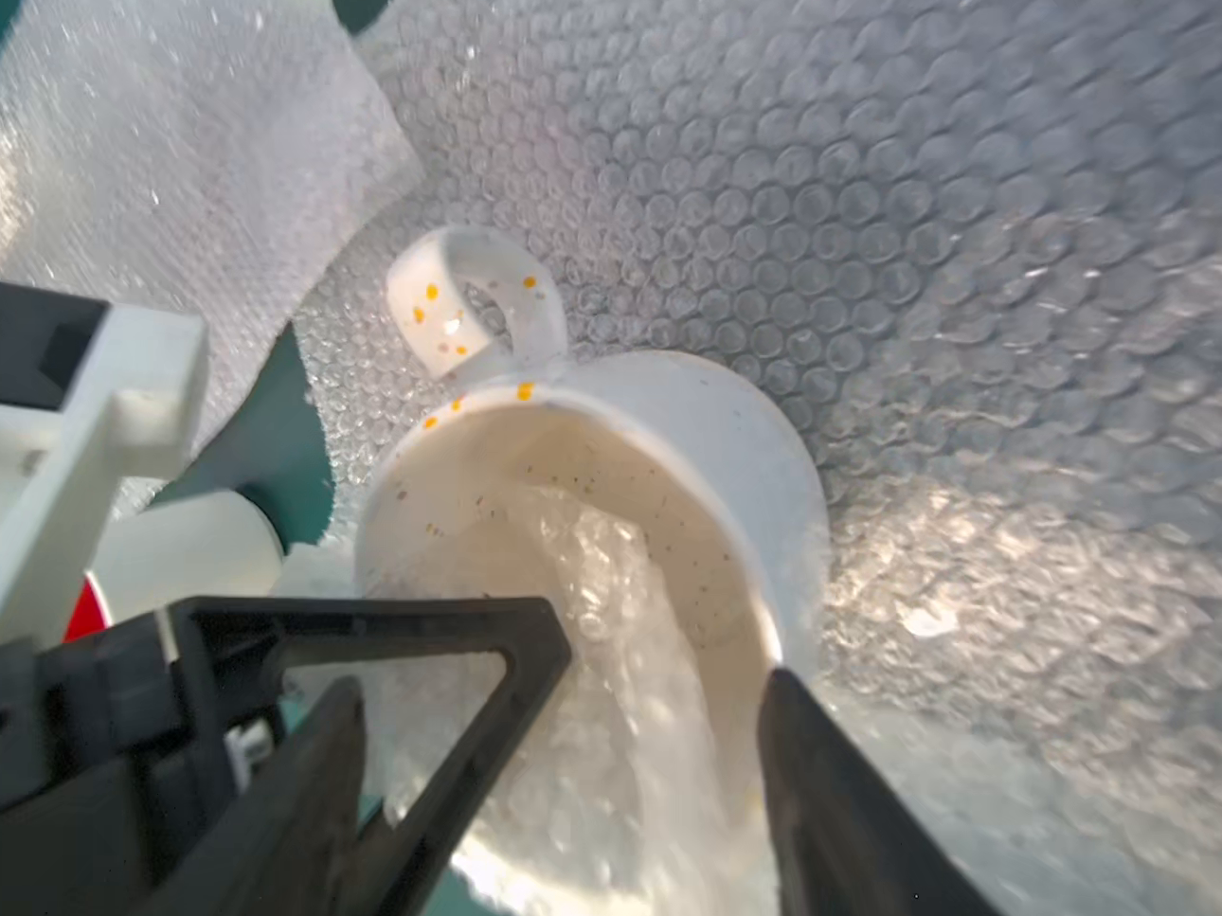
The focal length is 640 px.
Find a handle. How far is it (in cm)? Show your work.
Pixel: (456, 257)
Opposite edges: (391, 317), (555, 286)
Size in the image = sqrt((555 - 391)^2 + (317 - 286)^2) = 167 px
Actual size ≈ 3.9 cm
Depth = focal length * actual size / size in the image = 640 * 3.9 / 167 = 14.9 cm
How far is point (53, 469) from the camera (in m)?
0.120
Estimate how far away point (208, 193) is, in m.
0.315
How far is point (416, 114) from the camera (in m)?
0.243
